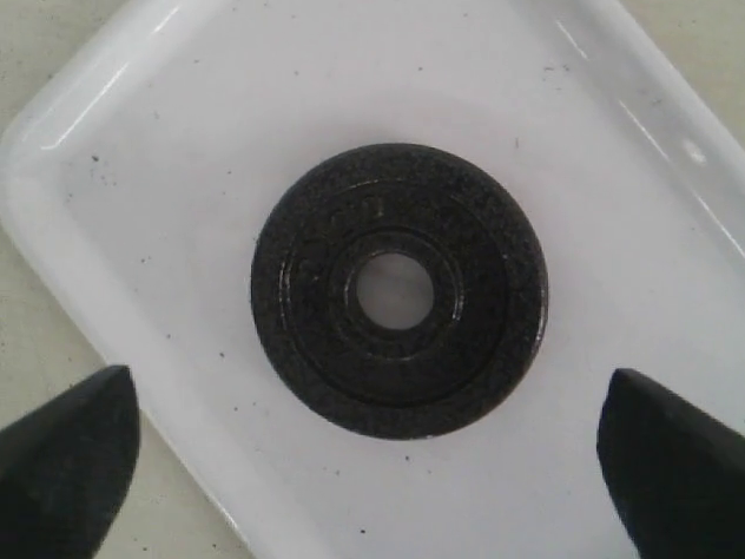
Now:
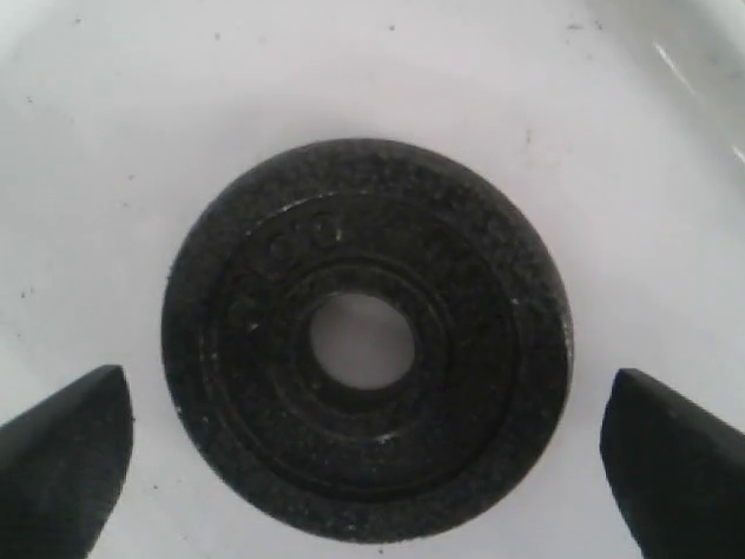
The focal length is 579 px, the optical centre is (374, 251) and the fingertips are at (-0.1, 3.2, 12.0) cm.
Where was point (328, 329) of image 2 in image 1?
[369, 284]
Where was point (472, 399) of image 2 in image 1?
[474, 329]
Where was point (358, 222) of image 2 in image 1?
[395, 202]
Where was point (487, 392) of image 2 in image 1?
[486, 325]
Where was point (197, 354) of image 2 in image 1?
[277, 296]
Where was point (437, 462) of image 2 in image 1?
[450, 378]
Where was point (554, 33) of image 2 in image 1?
[535, 73]
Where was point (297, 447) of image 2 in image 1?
[347, 367]
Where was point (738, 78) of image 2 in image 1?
[660, 104]
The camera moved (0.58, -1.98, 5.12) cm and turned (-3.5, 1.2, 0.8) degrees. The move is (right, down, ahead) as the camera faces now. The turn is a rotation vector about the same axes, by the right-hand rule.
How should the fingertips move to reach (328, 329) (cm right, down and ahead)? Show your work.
Match in image 1: (369, 284)
Lens distortion: small
Without the rotation = (369, 284) rotated by (3.5, -1.2, -0.8) degrees = (357, 249)
Parallax in y = 249 − 329 = -80 px
Pixels from centre = 249 − 251 = -2 px
Depth = (focal length × move down − pixels from centre × move ahead) ÷ parallax = (579 × (-1.98) − (-2) × 5.12) ÷ (-80) = (-1146.42 − (-10.24)) ÷ (-80) = -1136.18 ÷ (-80) = 14.2 cm
Right of the camera = (x − centre x) × depth ÷ focal length = (328 − 374) × 14.2 ÷ 579 = -1.1 cm
Down from the camera = (y − centre y) × depth ÷ focal length = (329 − 251) × 14.2 ÷ 579 = 1.9 cm
Offset = (right, down, depth) − fingertips = (-1.1, 1.9, 14.2) − (-0.1, 3.2, 12.0) = (-1.0, -1.3, 2.2) cm
Would closing now pinch that exact spot? no
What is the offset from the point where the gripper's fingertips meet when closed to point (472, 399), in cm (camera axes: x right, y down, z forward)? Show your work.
Match in image 1: (474, 329)
Lens distortion: small
Without the rotation = (474, 329) rotated by (3.5, -1.2, -0.8) degrees = (462, 292)
Parallax in y = 292 − 399 = -107 px
Pixels from centre = 292 − 251 = 41 px
Depth = (focal length × move down − pixels from centre × move ahead) ÷ parallax = (579 × (-1.98) − 41 × 5.12) ÷ (-107) = (-1146.42 − 209.92) ÷ (-107) = -1356.34 ÷ (-107) = 12.7 cm
Right of the camera = (x − centre x) × depth ÷ focal length = (472 − 374) × 12.7 ÷ 579 = 2.1 cm
Down from the camera = (y − centre y) × depth ÷ focal length = (399 − 251) × 12.7 ÷ 579 = 3.2 cm
Offset = (right, down, depth) − fingertips = (2.1, 3.2, 12.7) − (-0.1, 3.2, 12.0) = (2.2, 0.0, 0.7) cm
Would closing now pinch that exact spot? maybe
